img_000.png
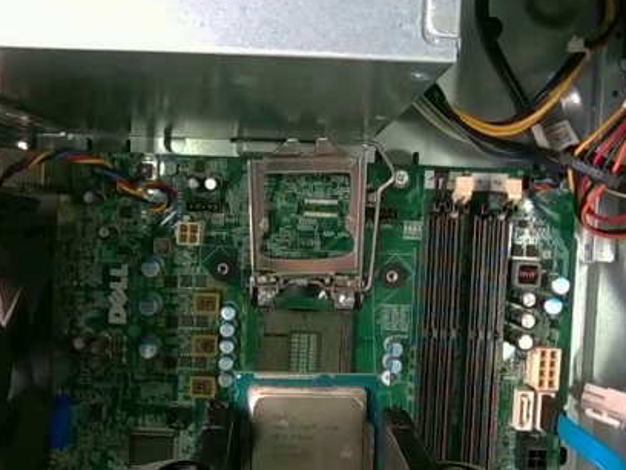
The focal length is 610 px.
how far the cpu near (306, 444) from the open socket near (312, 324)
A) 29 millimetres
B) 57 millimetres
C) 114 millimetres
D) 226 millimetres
C
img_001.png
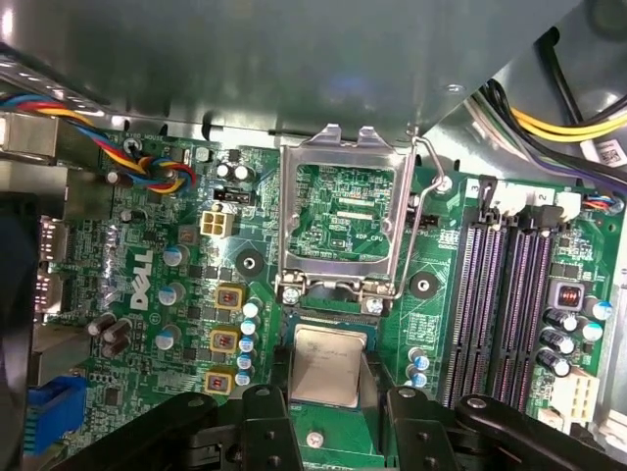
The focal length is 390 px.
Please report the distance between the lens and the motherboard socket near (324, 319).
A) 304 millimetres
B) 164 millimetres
B
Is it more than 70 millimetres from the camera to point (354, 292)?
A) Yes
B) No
A
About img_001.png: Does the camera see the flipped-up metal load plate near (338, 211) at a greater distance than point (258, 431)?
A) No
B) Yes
B
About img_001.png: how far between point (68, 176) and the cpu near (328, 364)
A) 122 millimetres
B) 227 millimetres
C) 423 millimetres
A
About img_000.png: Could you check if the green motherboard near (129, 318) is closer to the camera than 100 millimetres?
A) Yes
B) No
B
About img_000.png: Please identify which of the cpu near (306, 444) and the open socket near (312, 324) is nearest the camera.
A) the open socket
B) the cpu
B
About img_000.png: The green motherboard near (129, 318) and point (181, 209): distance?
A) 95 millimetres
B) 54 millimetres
B
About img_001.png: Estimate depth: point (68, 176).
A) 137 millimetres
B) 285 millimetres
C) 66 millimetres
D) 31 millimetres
A
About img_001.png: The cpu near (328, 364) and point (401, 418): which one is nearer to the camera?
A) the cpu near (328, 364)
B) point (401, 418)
B
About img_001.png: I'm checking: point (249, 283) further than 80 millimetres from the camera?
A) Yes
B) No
A
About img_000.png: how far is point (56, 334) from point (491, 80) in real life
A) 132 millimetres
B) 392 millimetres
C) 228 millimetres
C
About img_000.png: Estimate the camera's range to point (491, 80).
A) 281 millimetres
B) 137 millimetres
A
